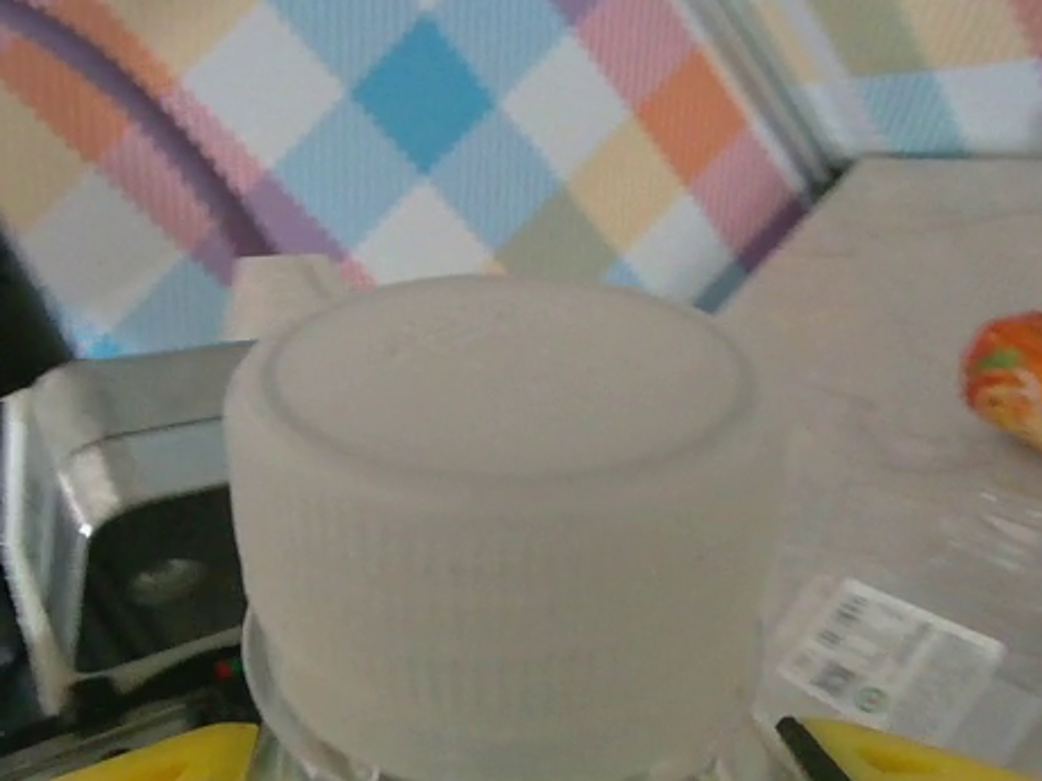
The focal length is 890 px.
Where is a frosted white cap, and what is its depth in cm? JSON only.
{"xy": [505, 482], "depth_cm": 6.1}
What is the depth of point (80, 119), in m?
0.62
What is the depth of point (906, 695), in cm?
37.6
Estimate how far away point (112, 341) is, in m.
0.67
